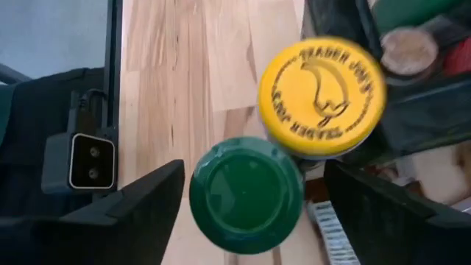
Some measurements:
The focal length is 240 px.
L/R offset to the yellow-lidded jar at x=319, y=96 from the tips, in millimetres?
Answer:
Right 23 millimetres.
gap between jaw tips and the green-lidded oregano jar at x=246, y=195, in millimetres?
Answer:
23 millimetres.
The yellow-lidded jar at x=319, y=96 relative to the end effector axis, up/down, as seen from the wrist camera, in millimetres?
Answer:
Up 36 millimetres.
